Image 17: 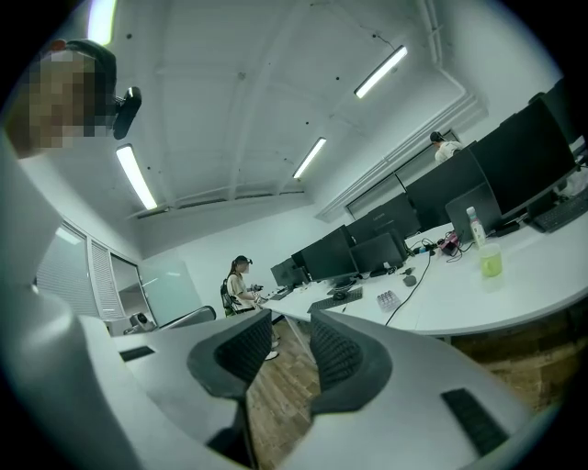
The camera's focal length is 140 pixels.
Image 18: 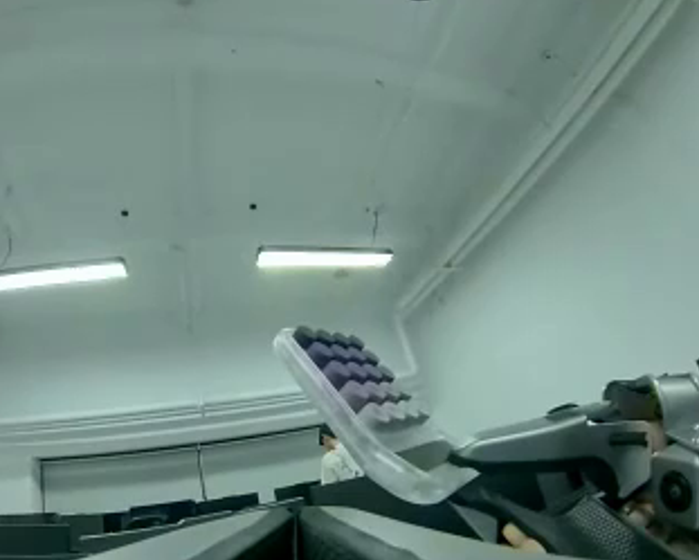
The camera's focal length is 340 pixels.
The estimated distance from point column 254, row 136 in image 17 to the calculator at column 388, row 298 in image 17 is 2.99 m.
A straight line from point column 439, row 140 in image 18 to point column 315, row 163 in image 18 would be 1.02 m long.
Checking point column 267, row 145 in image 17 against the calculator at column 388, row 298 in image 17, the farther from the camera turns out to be point column 267, row 145 in image 17.
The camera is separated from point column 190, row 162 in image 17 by 1.95 m.
